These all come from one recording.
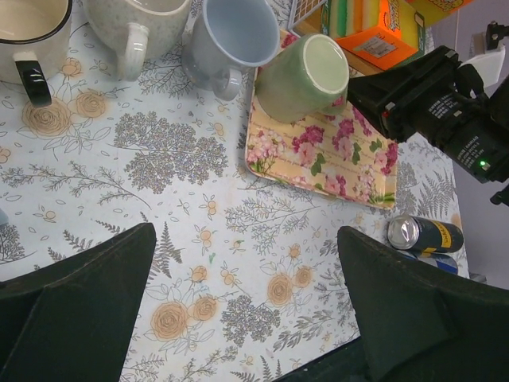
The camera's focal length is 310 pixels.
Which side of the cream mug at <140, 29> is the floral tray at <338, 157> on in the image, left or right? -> right
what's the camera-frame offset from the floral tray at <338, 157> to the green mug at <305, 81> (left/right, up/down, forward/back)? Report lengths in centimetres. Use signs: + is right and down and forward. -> -7.5, -6.9, -13.1
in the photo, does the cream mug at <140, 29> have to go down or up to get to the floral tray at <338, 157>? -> down
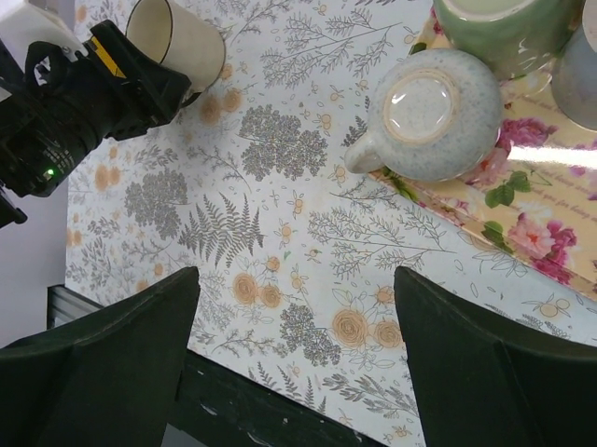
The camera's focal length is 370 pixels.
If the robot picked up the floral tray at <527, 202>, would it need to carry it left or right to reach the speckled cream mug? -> left
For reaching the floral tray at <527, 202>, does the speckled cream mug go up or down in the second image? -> down
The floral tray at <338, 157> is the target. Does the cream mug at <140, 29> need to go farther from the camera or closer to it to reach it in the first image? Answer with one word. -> farther
